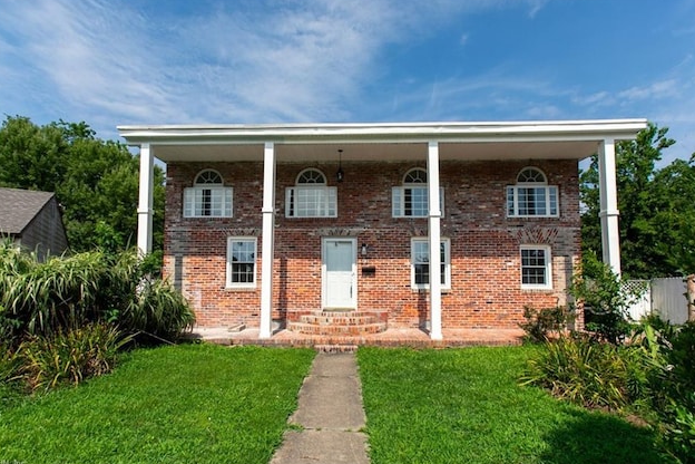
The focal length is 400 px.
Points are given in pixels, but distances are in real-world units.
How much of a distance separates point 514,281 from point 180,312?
27.2 ft

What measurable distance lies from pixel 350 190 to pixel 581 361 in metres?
7.05

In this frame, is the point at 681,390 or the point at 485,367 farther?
the point at 485,367

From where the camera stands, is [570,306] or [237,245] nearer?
[570,306]

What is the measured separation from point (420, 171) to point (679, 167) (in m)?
17.5

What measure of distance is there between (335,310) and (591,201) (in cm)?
1959

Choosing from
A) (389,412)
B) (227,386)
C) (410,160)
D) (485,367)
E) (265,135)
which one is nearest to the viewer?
(389,412)

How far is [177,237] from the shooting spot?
433 inches

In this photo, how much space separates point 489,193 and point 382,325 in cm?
461

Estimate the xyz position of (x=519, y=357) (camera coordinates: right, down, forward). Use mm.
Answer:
(3097, 2256, 7200)

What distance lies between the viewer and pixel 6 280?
5967mm

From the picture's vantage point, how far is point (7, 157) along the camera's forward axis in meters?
23.2

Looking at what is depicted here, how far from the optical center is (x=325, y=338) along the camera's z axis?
27.6 feet

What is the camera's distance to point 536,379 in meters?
5.66

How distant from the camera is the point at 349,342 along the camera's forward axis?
8.30m

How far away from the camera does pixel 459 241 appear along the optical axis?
1081 centimetres

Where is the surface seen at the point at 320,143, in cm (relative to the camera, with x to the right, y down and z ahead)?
(-64, -206, 925)

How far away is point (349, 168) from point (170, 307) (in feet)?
18.8

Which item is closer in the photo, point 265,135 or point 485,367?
point 485,367

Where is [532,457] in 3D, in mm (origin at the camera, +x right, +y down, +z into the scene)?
(1678, 2042, 3621)

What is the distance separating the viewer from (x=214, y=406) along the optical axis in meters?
4.74

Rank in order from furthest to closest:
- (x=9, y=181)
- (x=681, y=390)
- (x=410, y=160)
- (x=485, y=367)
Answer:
(x=9, y=181)
(x=410, y=160)
(x=485, y=367)
(x=681, y=390)

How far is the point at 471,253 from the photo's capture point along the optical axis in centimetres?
1077
